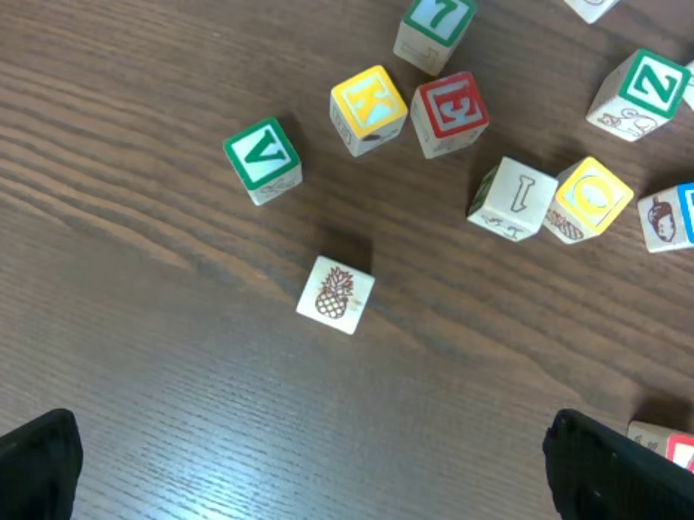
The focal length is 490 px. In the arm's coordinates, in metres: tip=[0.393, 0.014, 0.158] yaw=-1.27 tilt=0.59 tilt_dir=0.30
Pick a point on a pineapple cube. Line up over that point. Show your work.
Pineapple cube: at (336, 294)
Spot straight below the gripper: (304, 373)
Offset right in the picture ≈ 0.015 m
Offset up in the picture ≈ 0.039 m
Picture right, in the arm's axes = (cos(yaw), sin(yaw)) = (cos(-1.27), sin(-1.27)) = (0.296, -0.955)
Picture up, in the arm's axes = (-sin(yaw), cos(yaw)) = (0.955, 0.296)
Move = offset right × picture right + offset up × picture up = 0.015 × (0.296, -0.955) + 0.039 × (0.955, 0.296) = (0.042, -0.003) m
Target = tip + move = (0.393, 0.014) + (0.042, -0.003) = (0.435, 0.011) m
Distance to move = √(0.042² + (-0.003)²) = 0.042 m
Lined up before moving (within 0.02 m)? 0.042 ≥ 0.02, so no
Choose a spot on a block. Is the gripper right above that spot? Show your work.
Block: at (369, 109)
Spot straight below the gripper: (304, 373)
Offset right in the picture ≈ 0.031 m
Offset up in the picture ≈ 0.134 m
Picture right, in the arm's axes = (cos(yaw), sin(yaw)) = (cos(-1.27), sin(-1.27)) = (0.296, -0.955)
Picture up, in the arm's axes = (-sin(yaw), cos(yaw)) = (0.955, 0.296)
Move = offset right × picture right + offset up × picture up = 0.031 × (0.296, -0.955) + 0.134 × (0.955, 0.296) = (0.137, 0.010) m
Target = tip + move = (0.393, 0.014) + (0.137, 0.010) = (0.530, 0.024) m
Distance to move = √(0.137² + 0.010²) = 0.137 m
Lined up (within 0.02 m)? 0.137 ≥ 0.02, so no
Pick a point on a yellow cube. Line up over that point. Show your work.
Yellow cube: at (593, 195)
Spot straight below the gripper: (304, 373)
Offset right in the picture ≈ 0.141 m
Offset up in the picture ≈ 0.090 m
Picture right, in the arm's axes = (cos(yaw), sin(yaw)) = (cos(-1.27), sin(-1.27)) = (0.296, -0.955)
Picture up, in the arm's axes = (-sin(yaw), cos(yaw)) = (0.955, 0.296)
Move = offset right × picture right + offset up × picture up = 0.141 × (0.296, -0.955) + 0.090 × (0.955, 0.296) = (0.128, -0.108) m
Target = tip + move = (0.393, 0.014) + (0.128, -0.108) = (0.521, -0.094) m
Distance to move = √(0.128² + (-0.108)²) = 0.167 m
Lined up before moving (within 0.02 m)? 0.167 ≥ 0.02, so no
